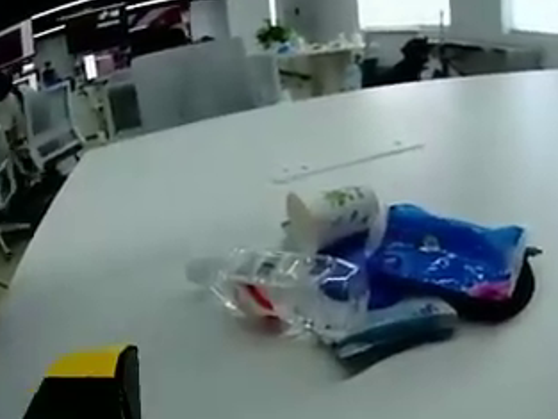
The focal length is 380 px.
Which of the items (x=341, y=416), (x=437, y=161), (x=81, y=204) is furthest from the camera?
(x=81, y=204)

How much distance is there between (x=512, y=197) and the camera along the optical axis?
0.443 meters

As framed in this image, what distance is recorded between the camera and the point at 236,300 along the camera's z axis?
1.077 feet

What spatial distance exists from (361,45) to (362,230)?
3150 millimetres

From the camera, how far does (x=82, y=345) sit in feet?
1.068

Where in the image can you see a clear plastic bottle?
(266, 286)

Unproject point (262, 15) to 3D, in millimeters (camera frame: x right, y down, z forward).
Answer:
(-332, -2935, 5233)

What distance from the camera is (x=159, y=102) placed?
4.178 feet

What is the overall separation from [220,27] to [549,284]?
615.2 cm

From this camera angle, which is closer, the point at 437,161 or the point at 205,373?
the point at 205,373

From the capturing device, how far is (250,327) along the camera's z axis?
1.072 ft

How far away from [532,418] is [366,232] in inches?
9.79

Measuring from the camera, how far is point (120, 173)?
78.5 cm

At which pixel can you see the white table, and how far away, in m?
(484,134), 0.677 m

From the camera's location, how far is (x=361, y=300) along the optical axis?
0.983 feet

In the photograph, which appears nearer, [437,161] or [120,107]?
[437,161]

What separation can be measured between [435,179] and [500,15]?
2693 mm

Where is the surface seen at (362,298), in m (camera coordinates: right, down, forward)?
(0.067, 0.074, 0.300)

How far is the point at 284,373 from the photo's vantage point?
27.4 cm

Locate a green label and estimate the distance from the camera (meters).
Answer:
(330, 216), 0.364 meters

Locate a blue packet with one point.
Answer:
(453, 254)
